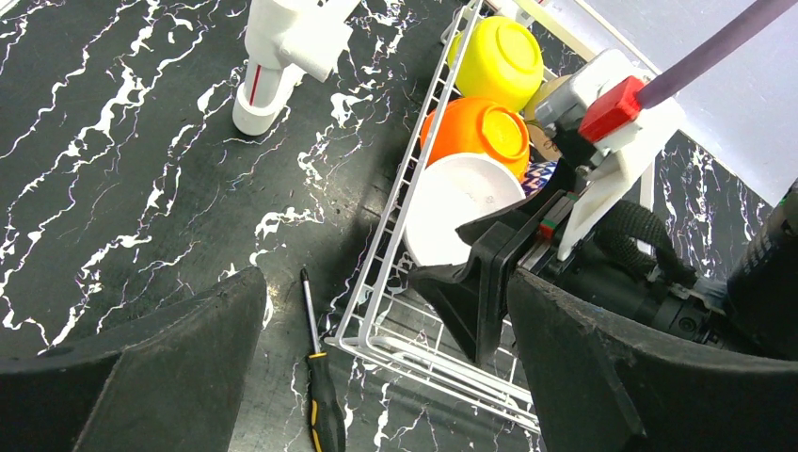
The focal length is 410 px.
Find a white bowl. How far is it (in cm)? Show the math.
Pixel: (470, 187)
Edge pixels: (410, 255), (494, 161)
Size in pixels = √((494 − 410)² + (255 − 161)²) = 126 px
True size ≈ 10.8 cm
Distance from the camera = focal length × true size ÷ size in pixels = 410 × 10.8 ÷ 126 = 35.1 cm
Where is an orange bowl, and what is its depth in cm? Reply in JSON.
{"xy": [483, 129], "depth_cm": 35.4}
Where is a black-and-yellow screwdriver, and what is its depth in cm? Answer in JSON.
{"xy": [327, 430], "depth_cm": 31.2}
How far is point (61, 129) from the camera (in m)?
0.306
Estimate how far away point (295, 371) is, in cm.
33.5
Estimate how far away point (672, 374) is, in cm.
6.5
